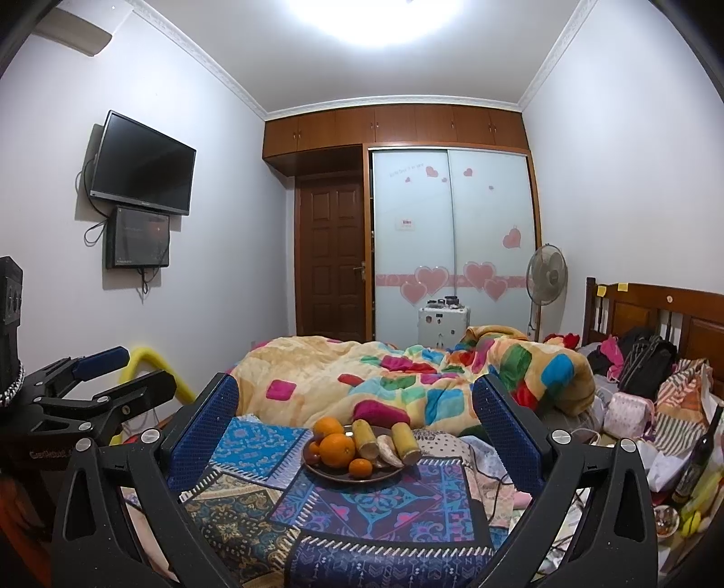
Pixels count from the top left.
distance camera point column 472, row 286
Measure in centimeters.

218.3

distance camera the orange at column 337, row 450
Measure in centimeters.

40.6

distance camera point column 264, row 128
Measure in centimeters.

237.0

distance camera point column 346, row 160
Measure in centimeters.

260.1

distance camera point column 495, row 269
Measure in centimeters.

212.7

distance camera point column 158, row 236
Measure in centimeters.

119.4

